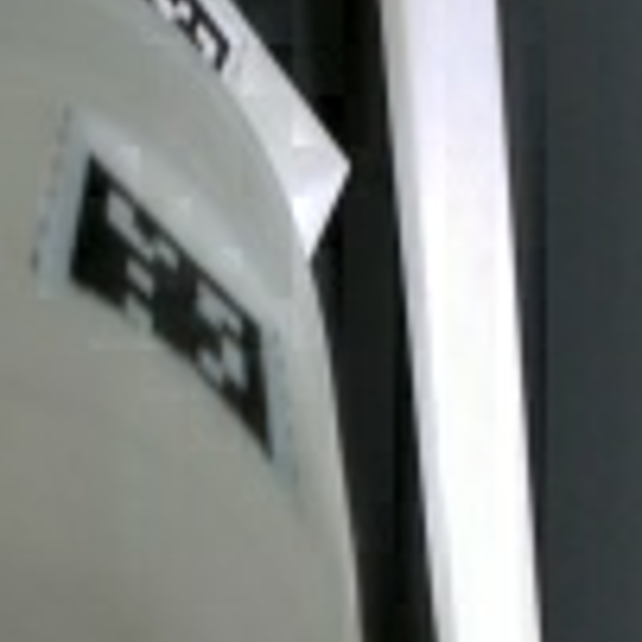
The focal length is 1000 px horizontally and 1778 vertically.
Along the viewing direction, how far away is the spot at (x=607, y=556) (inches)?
11 inches
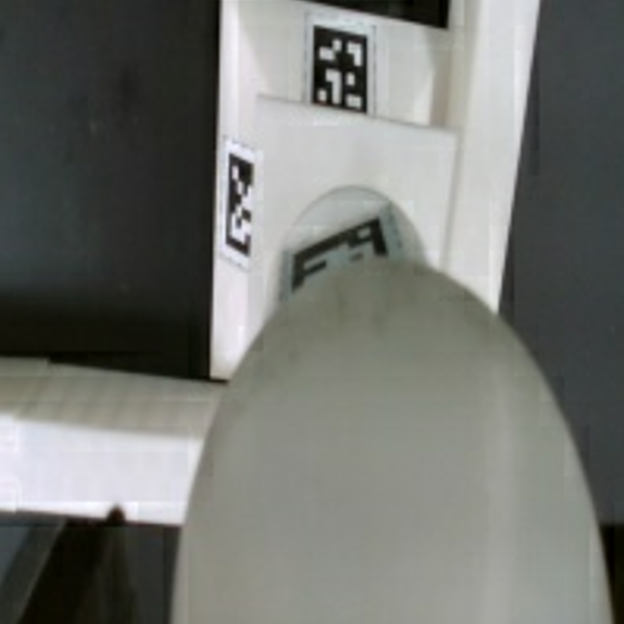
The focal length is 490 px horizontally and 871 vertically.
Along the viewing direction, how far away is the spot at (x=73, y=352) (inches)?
8 inches
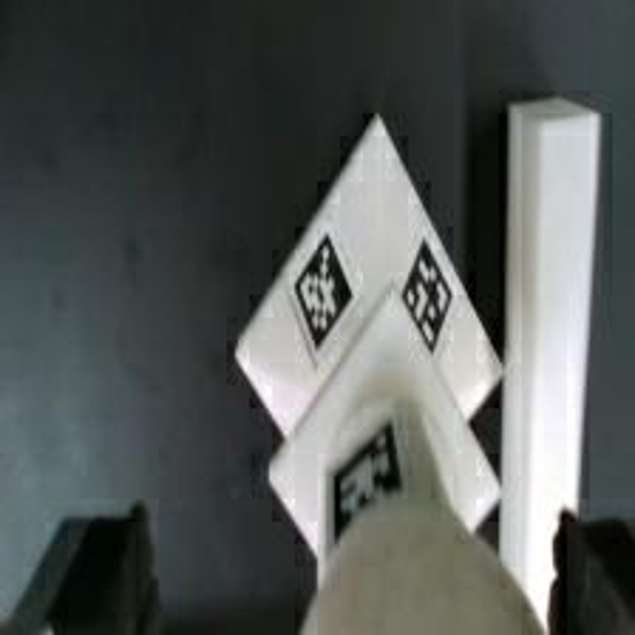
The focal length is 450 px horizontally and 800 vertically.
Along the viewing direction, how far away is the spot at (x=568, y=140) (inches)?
7 inches
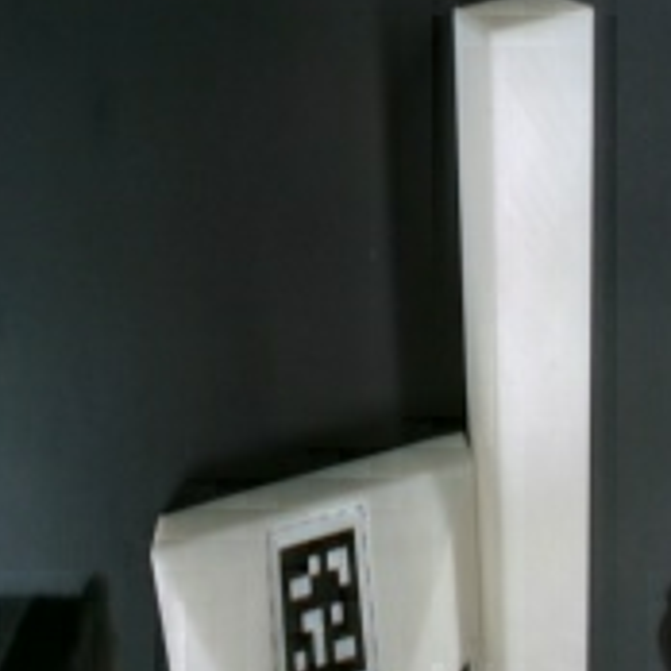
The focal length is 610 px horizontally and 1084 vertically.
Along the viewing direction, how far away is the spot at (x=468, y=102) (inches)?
5 inches
